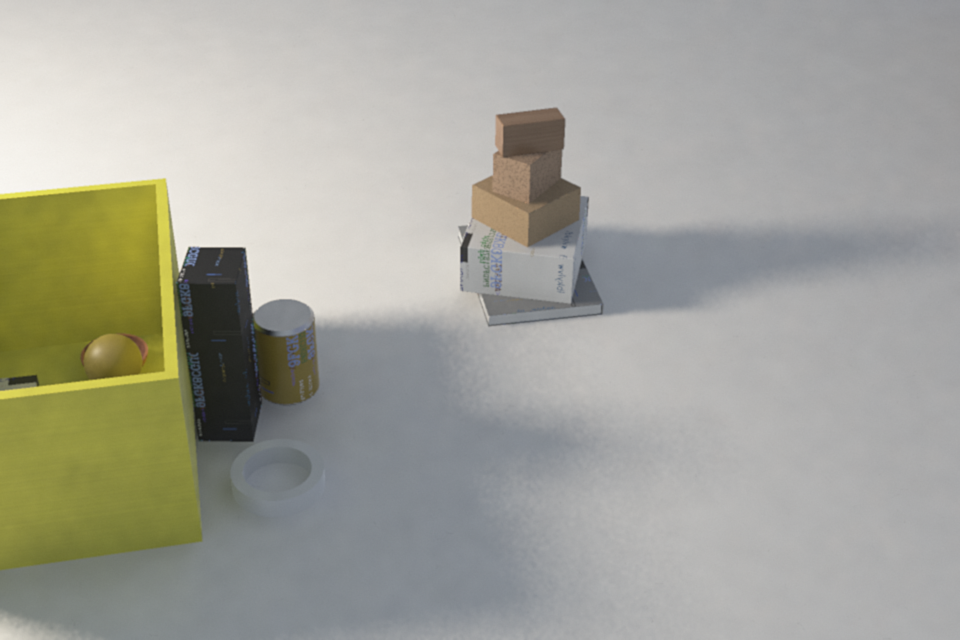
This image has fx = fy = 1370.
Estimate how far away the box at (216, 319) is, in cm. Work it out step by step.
Actual size ≈ 23.2 cm
Endpoints: (209, 247), (229, 441)
Size in the image = √((229 − 209)² + (441 − 247)²) = 195 px
Depth = focal length × actual size / size in the image = 1370 × 23.2 / 195 = 163.0 cm
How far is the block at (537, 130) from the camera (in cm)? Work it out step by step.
Actual size ≈ 9.0 cm
Endpoints: (495, 136), (564, 127)
Size in the image = √((564 − 495)² + (136 − 127)²) = 70 px
Depth = focal length × actual size / size in the image = 1370 × 9.0 / 70 = 176.1 cm
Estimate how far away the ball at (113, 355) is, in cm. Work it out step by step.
Actual size ≈ 6.3 cm
Endpoints: (84, 359), (140, 352)
Size in the image = √((140 − 84)² + (359 − 352)²) = 56 px
Depth = focal length × actual size / size in the image = 1370 × 6.3 / 56 = 154.1 cm
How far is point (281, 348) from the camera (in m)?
1.588
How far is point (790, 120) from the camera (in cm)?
226.5
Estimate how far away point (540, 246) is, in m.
1.774
